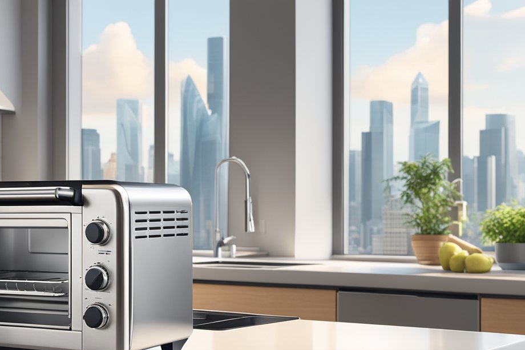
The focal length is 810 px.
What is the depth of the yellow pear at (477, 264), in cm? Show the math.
Edges: (464, 262), (494, 262)
Physical size ≈ 11.2 cm
Apparent size = 494 - 464 = 30 px
Distance from the camera = focal length · physical size / apparent size = 810 · 11.2 / 30 = 302.4 cm
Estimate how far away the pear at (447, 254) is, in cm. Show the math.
Edges: (456, 244), (442, 268)
Physical size ≈ 11.0 cm
Apparent size = √((456 - 442)² + (268 - 244)²) = 28 px
Distance from the camera = focal length · physical size / apparent size = 810 · 11.0 / 28 = 318.2 cm
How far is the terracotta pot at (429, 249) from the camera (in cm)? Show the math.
Edges: (411, 240), (447, 240)
Physical size ≈ 16.0 cm
Apparent size = 447 - 411 = 36 px
Distance from the camera = focal length · physical size / apparent size = 810 · 16.0 / 36 = 360.0 cm
